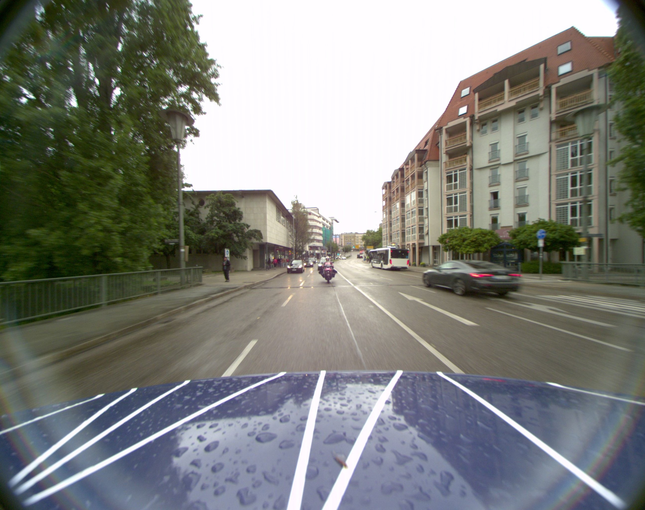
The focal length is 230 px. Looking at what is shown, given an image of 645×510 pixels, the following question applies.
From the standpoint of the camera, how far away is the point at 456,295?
9484 mm

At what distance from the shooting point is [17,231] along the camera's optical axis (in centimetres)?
932

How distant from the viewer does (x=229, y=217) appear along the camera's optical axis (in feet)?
80.6

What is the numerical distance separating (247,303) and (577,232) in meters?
28.9

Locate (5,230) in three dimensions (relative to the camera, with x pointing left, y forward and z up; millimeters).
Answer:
(14557, 10367, 1224)

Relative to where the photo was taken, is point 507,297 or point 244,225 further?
point 244,225

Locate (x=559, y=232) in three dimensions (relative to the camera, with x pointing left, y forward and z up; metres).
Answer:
(-18.67, 17.93, 2.00)

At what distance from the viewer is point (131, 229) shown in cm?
998

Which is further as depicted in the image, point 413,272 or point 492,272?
point 413,272

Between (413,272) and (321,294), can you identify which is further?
(413,272)

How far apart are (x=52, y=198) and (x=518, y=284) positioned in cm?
2019

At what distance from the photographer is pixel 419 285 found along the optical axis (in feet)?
42.2

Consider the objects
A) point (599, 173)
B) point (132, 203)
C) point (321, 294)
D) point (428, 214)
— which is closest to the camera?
point (321, 294)

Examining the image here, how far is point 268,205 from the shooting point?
28.0m

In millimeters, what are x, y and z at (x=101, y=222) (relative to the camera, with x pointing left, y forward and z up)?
(7973, 8118, 1269)

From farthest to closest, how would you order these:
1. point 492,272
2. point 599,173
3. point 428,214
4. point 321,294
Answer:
point 428,214
point 599,173
point 321,294
point 492,272

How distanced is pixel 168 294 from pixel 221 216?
17936 millimetres

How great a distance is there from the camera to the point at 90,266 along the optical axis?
1148 centimetres

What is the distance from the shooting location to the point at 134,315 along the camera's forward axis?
21.7 feet

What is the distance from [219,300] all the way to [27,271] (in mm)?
6351

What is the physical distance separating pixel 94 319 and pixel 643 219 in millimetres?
24895

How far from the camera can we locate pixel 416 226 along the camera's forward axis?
115 feet

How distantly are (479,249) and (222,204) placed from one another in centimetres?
2714
